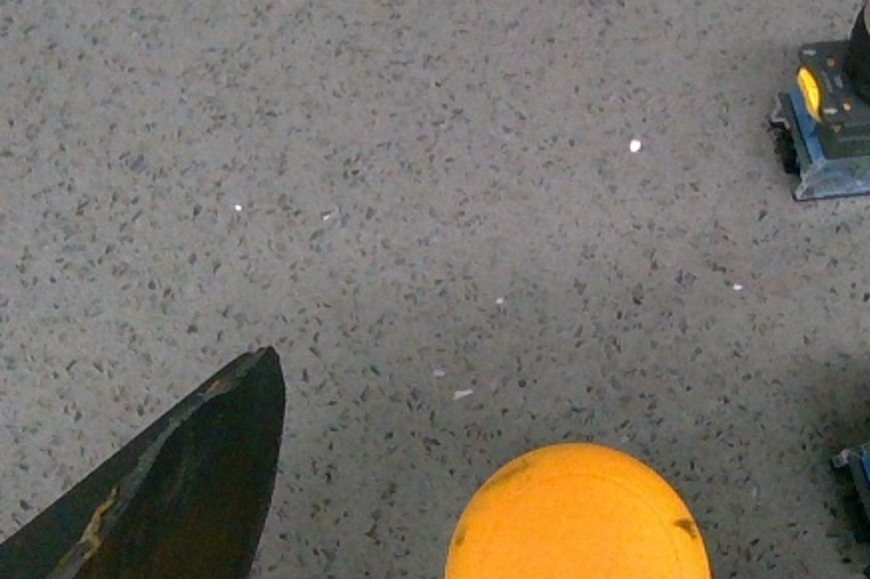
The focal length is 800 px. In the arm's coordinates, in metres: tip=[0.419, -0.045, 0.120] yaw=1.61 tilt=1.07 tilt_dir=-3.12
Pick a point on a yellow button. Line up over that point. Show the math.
Yellow button: pixel (577, 562)
Spot straight below the gripper: (548, 496)
Gap right in the picture ≈ -0.002 m
Gap up in the picture ≈ -0.023 m
Picture right, in the arm's axes = (cos(yaw), sin(yaw)) = (cos(1.61), sin(1.61)) = (-0.039, 0.999)
Picture up, in the arm's axes = (-sin(yaw), cos(yaw)) = (-0.999, -0.039)
Move = gap right · picture right + gap up · picture up = -0.002 · (-0.039, 0.999) + (-0.023) · (-0.999, -0.039) = (0.023, -0.001) m
Goal = tip + move = (0.419, -0.045) + (0.023, -0.001) = (0.442, -0.046) m
Distance to move = √(0.023² + (-0.001)²) = 0.023 m
Already lined up (within 0.02 m)? 0.023 ≥ 0.02, so no
